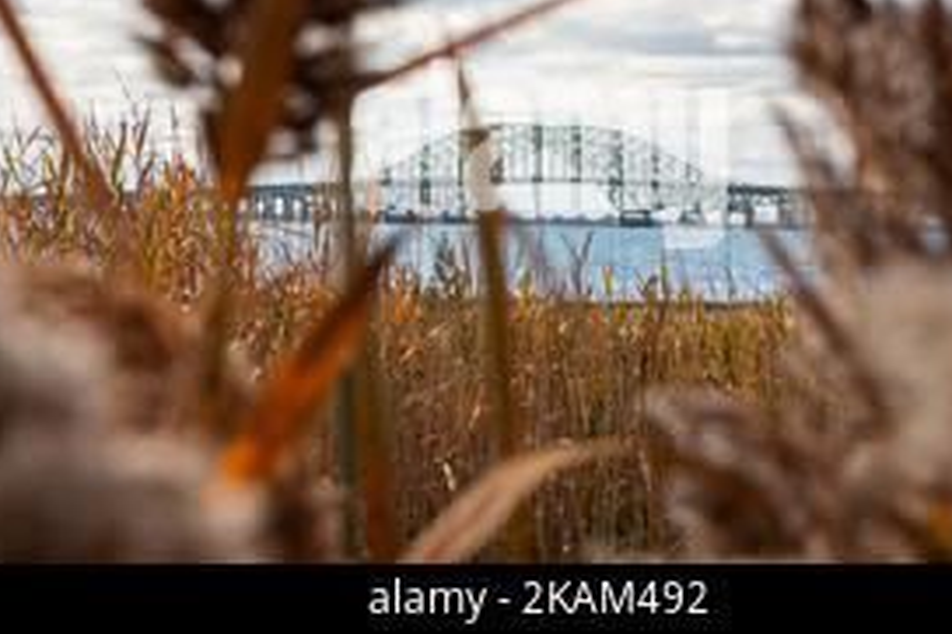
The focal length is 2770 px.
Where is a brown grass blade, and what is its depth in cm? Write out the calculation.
Position in the image: (495, 306)
Edges: (460, 61), (523, 558)
Size in the image = sqrt((523 - 460)**2 + (558 - 61)**2) = 501 px
True size ~ 40.0 cm
Distance = focal length * true size / size in the image = 2770 * 40.0 / 501 = 221.2 cm
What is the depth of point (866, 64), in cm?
198.1
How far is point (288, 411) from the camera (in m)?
1.90
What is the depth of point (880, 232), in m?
1.98
